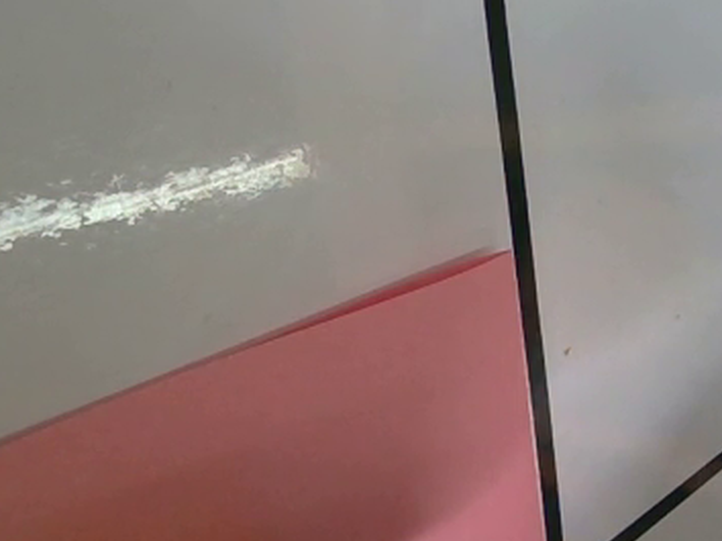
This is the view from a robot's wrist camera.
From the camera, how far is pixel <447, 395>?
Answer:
Approximately 108 mm.
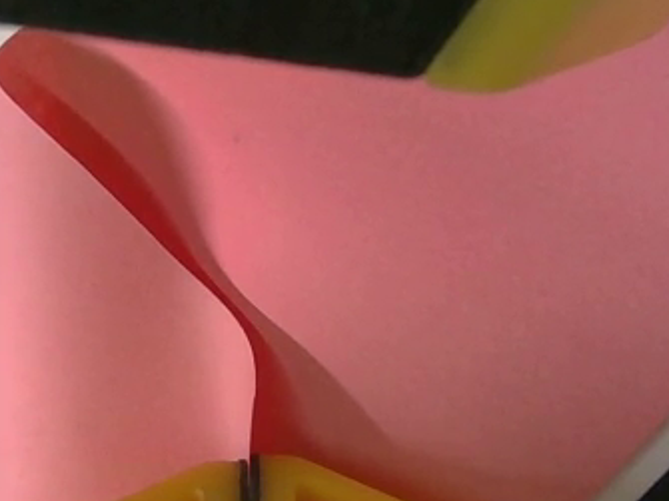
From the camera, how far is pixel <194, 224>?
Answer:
Approximately 105 mm.
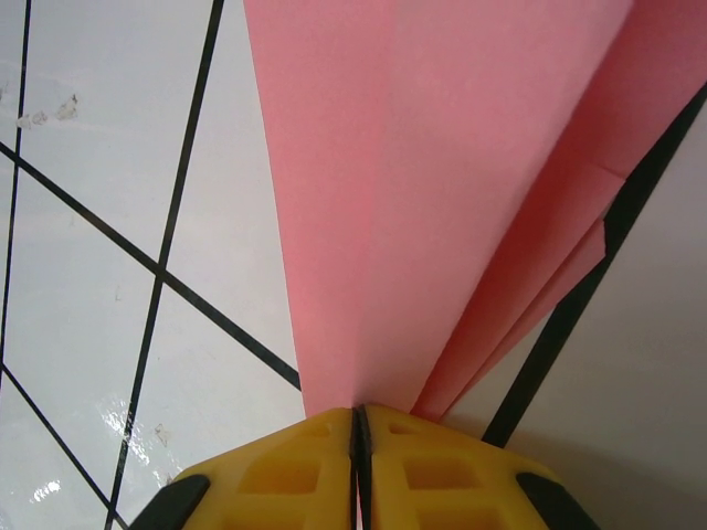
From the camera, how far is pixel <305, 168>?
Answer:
Approximately 94 mm.
